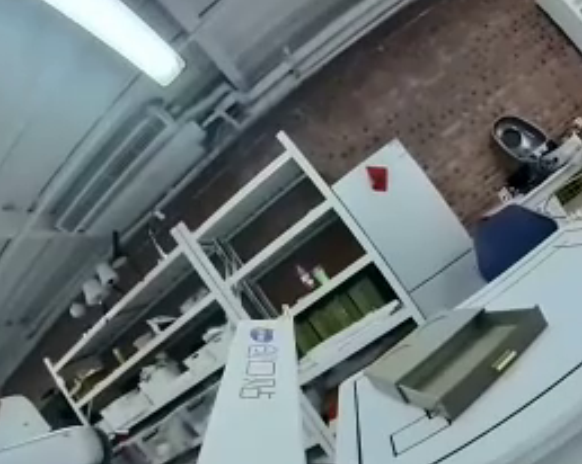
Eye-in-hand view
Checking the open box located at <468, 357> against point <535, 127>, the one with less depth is the open box located at <468, 357>.
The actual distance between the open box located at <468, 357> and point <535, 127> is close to 9.2 feet.
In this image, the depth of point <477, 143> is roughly 9.0 feet.
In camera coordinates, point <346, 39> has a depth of 9.4 feet.
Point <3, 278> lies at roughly 9.1 feet from the camera.
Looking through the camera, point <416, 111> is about 9.4 feet away.
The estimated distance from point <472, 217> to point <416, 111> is 3.3 feet.
